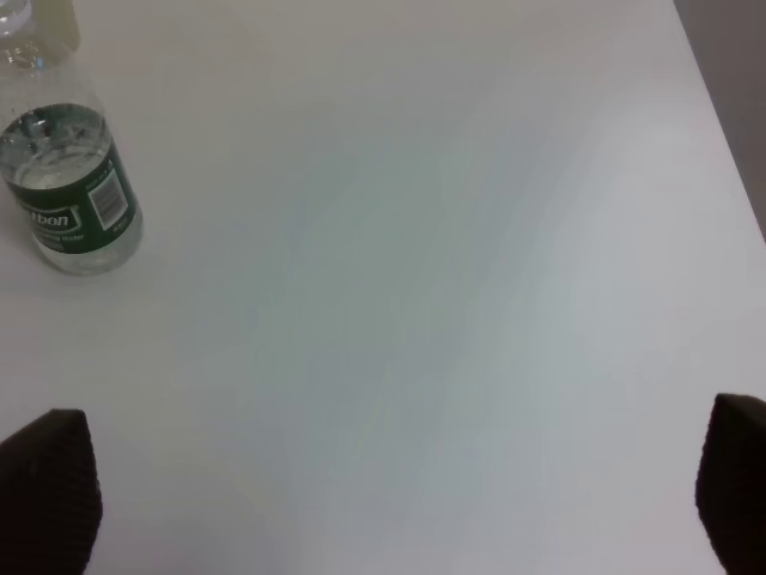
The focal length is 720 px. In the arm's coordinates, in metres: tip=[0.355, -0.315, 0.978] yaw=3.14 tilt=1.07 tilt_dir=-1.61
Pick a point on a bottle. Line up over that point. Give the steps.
Bottle: pixel (65, 179)
Going straight down, the gripper lands: below the image
Error right in the image ~ -0.152 m
Error up in the image ~ 0.220 m
Image right, in the arm's axes = (cos(yaw), sin(yaw)) = (cos(3.14), sin(3.14)) = (-1.000, 0.002)
Image up, in the arm's axes = (-sin(yaw), cos(yaw)) = (-0.002, -1.000)
Move = error right * image right + error up * image up = -0.152 * (-1.000, 0.002) + 0.220 * (-0.002, -1.000) = (0.152, -0.220) m
New position = tip + move = (0.355, -0.315) + (0.152, -0.220) = (0.507, -0.535) m
Distance to move = sqrt(0.152**2 + (-0.220)**2) = 0.267 m
Lined up to begin with (within 0.02 m)? 0.267 >= 0.02, so no
